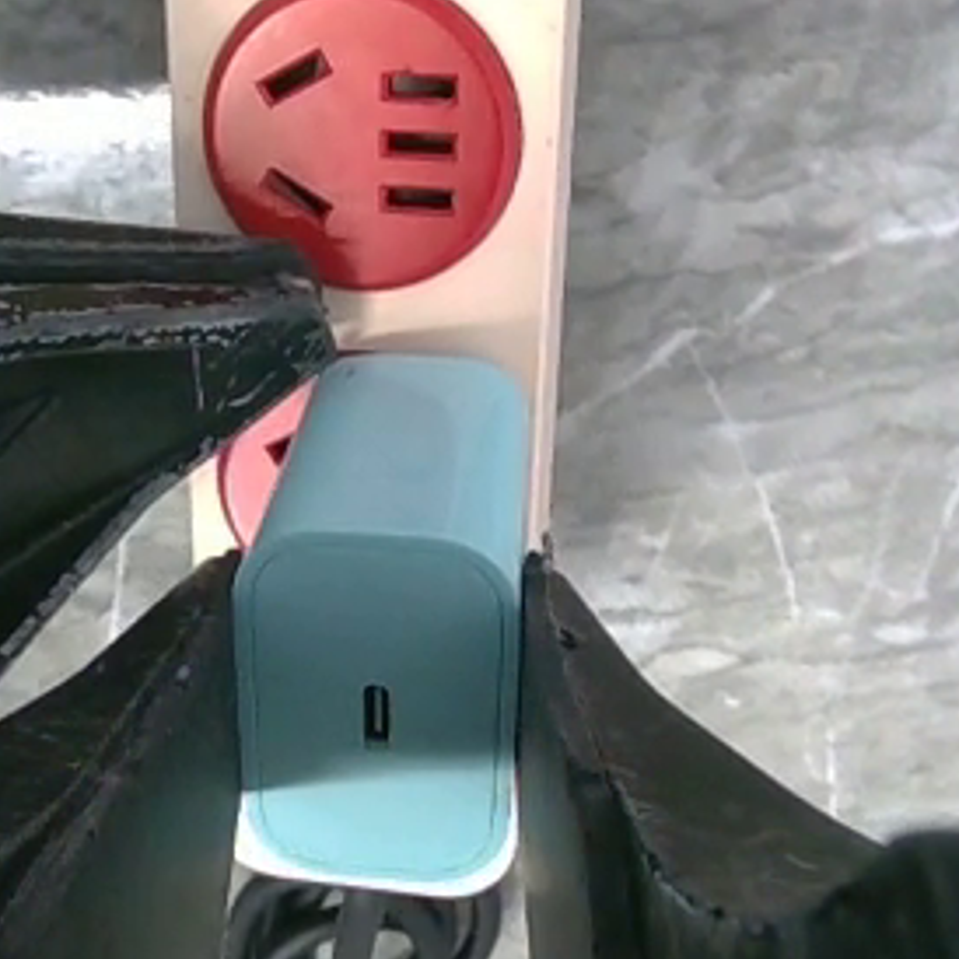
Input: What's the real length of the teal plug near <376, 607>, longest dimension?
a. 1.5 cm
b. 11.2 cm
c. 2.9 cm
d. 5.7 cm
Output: d. 5.7 cm
